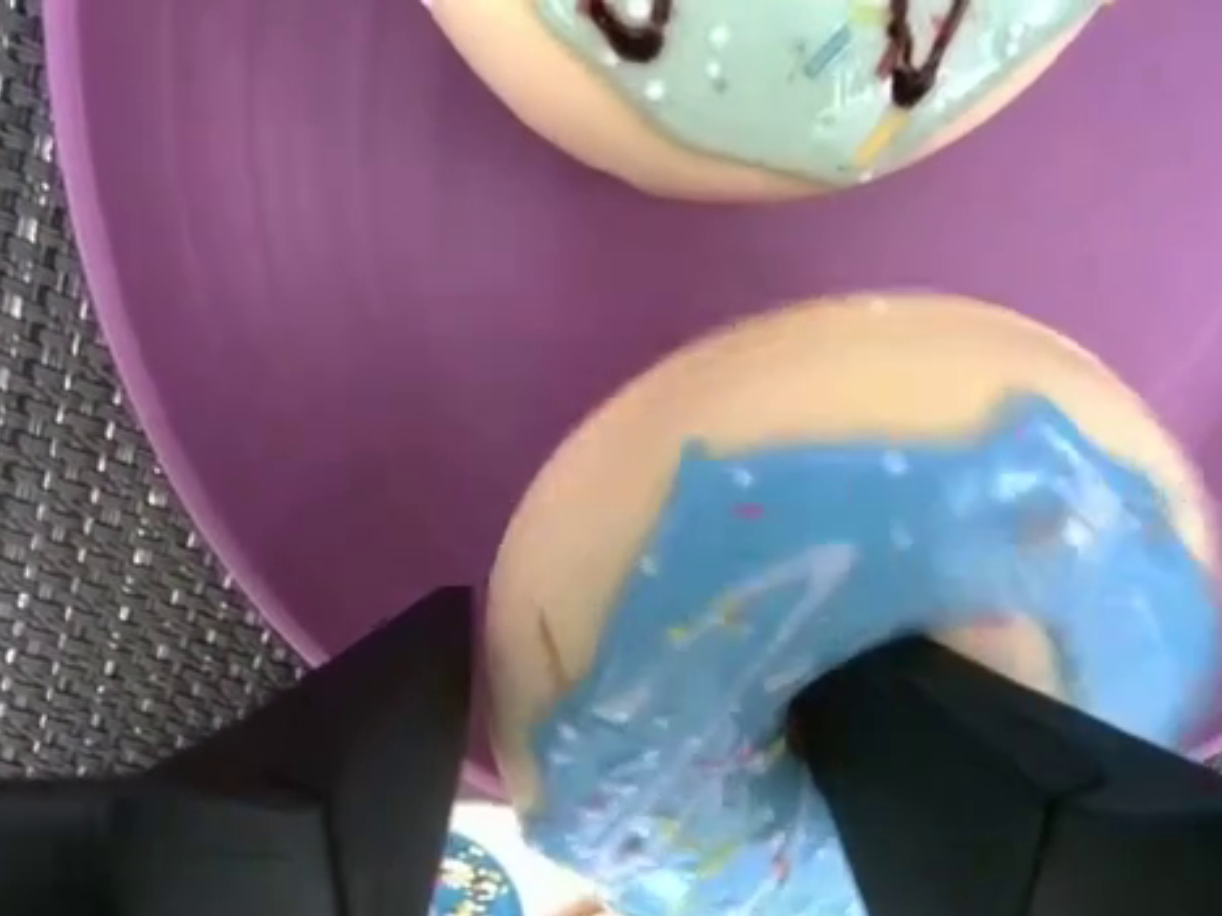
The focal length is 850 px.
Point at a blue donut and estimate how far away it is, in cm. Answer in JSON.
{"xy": [825, 545], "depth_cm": 7.3}
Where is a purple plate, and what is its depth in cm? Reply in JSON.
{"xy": [383, 286], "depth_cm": 10.6}
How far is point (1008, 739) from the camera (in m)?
0.065
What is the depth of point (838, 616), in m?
0.076
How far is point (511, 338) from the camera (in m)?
0.112
